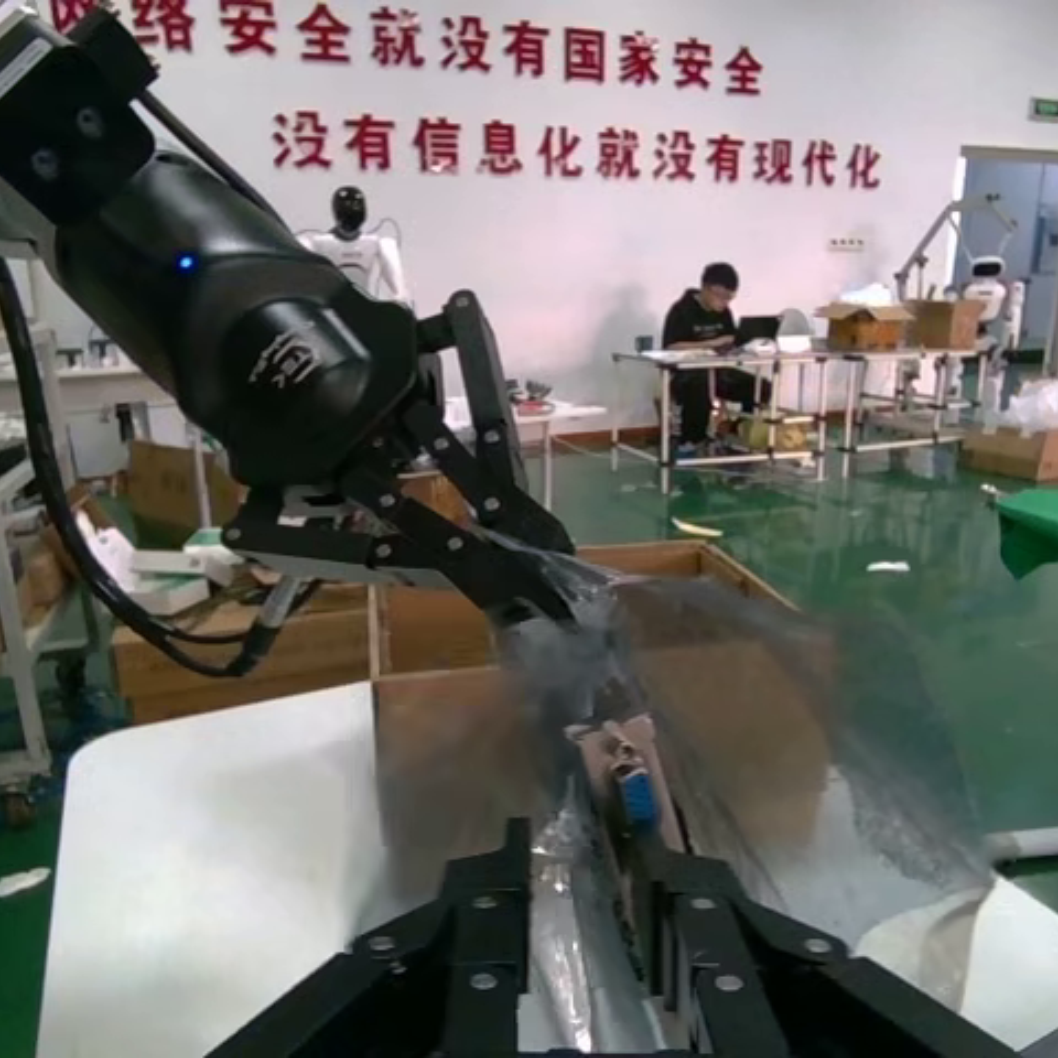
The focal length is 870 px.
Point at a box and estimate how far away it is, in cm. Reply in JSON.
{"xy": [1037, 457], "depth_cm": 454.1}
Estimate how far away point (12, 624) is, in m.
1.772
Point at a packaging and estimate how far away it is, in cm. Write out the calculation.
Location: (860, 329)
Opposite edges: (829, 326), (904, 326)
Size in pixels = 904 − 829 = 75 px
Physical size ≈ 38.5 cm
Depth = focal length × physical size / size in pixels = 870 × 38.5 / 75 = 446.6 cm
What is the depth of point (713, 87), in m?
5.069
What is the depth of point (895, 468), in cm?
502.8
